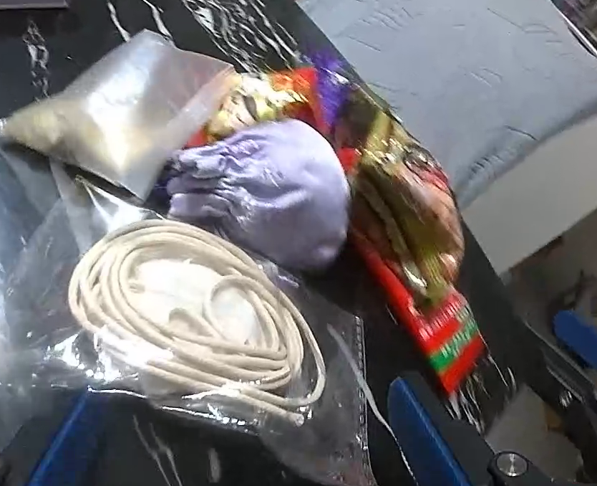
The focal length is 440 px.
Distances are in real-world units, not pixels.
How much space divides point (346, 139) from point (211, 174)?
106mm

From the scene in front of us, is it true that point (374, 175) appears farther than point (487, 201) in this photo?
No

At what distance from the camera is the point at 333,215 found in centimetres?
16.5

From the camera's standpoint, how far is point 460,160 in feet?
1.759

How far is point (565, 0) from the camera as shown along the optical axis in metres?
1.299

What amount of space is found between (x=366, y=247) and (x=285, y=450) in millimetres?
105

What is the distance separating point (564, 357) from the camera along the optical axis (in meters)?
0.141

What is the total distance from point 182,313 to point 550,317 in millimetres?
2549

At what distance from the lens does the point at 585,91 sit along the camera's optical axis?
44.6 centimetres

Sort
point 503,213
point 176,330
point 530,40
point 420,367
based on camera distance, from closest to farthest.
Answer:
point 176,330
point 420,367
point 530,40
point 503,213

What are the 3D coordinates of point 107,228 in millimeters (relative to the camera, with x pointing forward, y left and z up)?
(144, 67, 5)

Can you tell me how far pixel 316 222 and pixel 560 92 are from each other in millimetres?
493

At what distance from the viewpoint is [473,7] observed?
0.526 m

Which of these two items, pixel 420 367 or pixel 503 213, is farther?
pixel 503 213

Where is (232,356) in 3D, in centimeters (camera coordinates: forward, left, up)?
(12.9, 2.0, -3.4)

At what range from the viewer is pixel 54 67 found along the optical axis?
0.557ft

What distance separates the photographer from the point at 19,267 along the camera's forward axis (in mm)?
118

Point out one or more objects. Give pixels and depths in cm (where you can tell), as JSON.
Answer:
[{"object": "clear zip bag", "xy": [112, 116]}, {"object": "bagged rope coil", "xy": [190, 317]}, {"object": "lavender drawstring pouch", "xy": [276, 195], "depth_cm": 15.4}]
